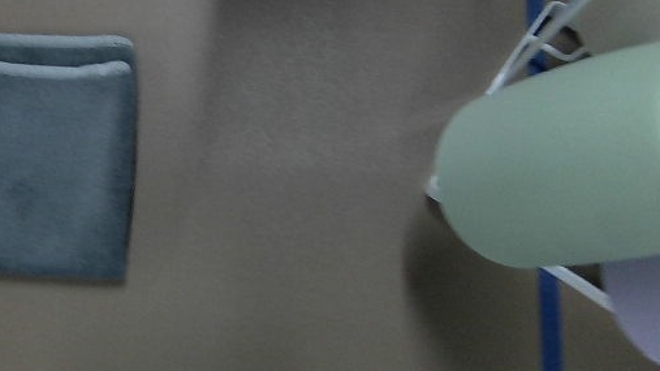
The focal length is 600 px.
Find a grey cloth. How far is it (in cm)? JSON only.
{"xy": [18, 186], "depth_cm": 32.1}
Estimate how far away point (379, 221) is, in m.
0.32
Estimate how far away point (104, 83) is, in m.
0.33
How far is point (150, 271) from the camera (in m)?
0.32
